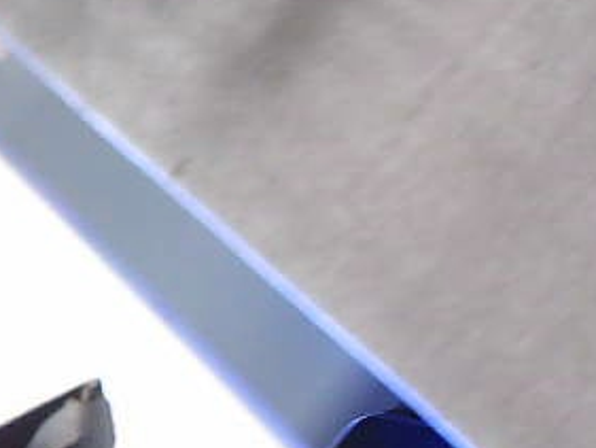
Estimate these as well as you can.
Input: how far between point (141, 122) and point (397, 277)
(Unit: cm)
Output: 13.9
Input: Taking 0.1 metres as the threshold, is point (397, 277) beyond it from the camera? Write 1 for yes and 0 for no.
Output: 1
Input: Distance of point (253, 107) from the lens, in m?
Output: 0.386
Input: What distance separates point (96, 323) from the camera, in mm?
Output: 385
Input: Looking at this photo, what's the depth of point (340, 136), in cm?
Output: 36.3
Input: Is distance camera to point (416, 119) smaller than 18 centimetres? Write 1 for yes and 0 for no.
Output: 0
